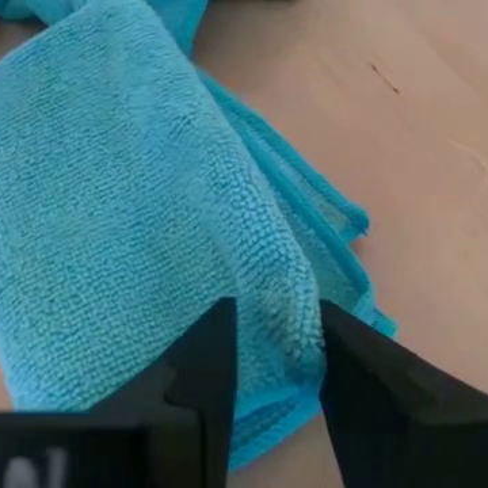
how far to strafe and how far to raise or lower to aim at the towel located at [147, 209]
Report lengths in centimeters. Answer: Left by 3.6 cm, up by 2.2 cm
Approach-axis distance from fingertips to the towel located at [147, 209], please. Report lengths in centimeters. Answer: About 2.3 cm
